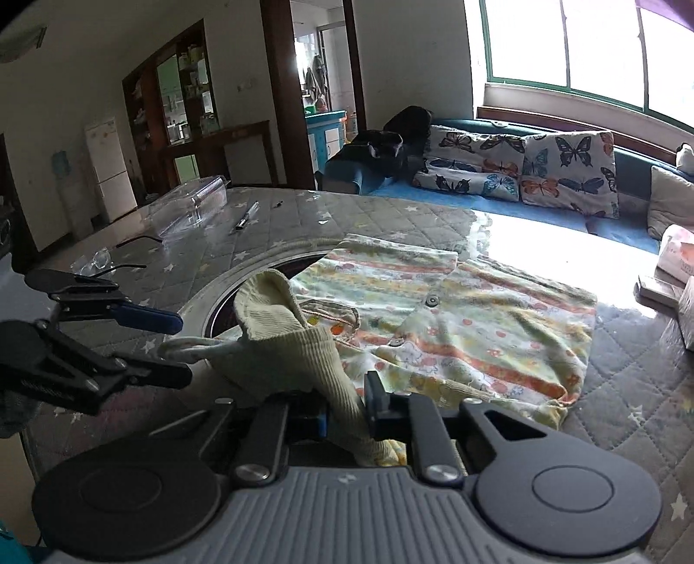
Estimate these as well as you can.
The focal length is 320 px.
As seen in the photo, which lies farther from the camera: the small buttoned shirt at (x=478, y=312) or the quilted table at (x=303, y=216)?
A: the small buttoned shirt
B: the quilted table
B
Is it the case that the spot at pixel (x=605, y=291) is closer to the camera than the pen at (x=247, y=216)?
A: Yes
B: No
A
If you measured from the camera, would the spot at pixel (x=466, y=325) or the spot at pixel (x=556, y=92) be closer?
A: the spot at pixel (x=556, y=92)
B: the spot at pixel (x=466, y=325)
B
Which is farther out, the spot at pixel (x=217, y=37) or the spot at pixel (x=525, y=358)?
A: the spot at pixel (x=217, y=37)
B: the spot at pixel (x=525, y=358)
A
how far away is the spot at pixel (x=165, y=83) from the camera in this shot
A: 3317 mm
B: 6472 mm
A
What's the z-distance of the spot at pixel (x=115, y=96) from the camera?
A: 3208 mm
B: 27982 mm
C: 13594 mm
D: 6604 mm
A
